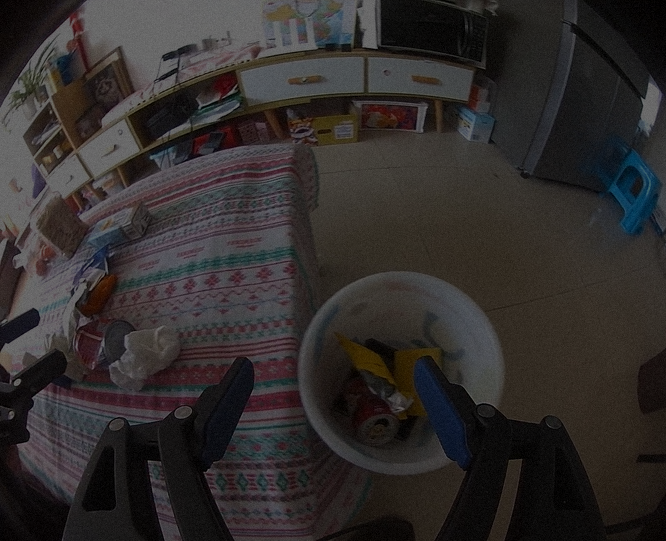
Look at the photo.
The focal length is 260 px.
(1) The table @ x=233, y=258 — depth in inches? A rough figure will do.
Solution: 10 inches
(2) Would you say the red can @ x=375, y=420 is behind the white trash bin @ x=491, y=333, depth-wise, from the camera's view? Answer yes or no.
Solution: Yes
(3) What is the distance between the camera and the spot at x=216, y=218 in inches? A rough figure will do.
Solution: 12 inches
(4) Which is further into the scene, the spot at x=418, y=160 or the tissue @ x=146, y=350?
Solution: The spot at x=418, y=160
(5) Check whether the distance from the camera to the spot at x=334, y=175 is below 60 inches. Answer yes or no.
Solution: Yes
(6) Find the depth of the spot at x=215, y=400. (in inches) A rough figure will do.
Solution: 3 inches
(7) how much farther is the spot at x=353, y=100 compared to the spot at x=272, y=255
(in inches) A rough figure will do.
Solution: 24 inches
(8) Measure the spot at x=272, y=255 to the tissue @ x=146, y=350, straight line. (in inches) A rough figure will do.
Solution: 6 inches
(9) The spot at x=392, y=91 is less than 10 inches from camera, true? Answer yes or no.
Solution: No
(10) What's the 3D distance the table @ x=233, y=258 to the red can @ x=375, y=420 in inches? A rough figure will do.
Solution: 9 inches
